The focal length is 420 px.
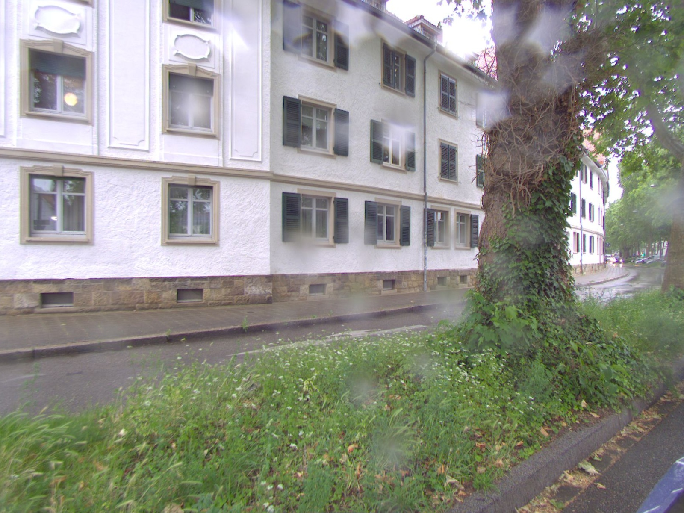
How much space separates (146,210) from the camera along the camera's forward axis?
11.5m

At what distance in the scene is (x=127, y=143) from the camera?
1134 centimetres

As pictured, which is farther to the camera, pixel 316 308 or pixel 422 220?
pixel 422 220

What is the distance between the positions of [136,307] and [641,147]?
860 inches

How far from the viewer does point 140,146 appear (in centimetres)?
1145

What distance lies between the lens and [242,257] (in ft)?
41.2

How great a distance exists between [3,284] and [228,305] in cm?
526

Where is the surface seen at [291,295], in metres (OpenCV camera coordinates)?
(-1.59, 1.18, 13.50)

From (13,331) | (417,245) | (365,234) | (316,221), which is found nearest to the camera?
(13,331)

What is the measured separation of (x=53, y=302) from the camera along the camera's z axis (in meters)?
10.8

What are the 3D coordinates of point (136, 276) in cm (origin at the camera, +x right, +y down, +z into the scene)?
(-546, 52, 1138)

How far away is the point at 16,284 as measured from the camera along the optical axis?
409 inches

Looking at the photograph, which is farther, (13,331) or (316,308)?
(316,308)

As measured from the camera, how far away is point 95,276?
11.1 m

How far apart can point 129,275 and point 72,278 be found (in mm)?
1275

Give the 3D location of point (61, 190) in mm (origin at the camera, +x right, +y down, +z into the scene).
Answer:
(-7140, -1615, 10928)

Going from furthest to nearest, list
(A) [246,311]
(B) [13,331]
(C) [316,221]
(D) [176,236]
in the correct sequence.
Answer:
(C) [316,221], (D) [176,236], (A) [246,311], (B) [13,331]

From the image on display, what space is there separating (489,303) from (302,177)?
10.1 meters

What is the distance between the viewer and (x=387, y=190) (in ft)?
52.7

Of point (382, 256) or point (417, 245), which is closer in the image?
point (382, 256)

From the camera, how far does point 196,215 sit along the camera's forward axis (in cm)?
1256

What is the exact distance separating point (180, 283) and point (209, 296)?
2.82 feet

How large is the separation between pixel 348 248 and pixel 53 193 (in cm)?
865
